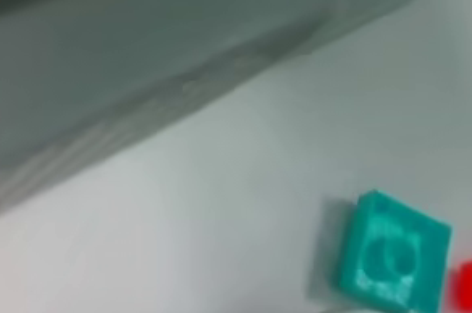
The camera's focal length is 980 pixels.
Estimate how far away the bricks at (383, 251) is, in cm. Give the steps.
Actual size ≈ 3.5 cm
Edge pixels: (341, 238), (446, 271)
Size in pixels = √((446 − 341)² + (271 − 238)²) = 110 px
Depth = focal length × actual size ÷ size in pixels = 980 × 3.5 ÷ 110 = 31.2 cm
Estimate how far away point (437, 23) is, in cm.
35.5
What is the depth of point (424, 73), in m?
0.345
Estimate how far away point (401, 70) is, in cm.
34.0
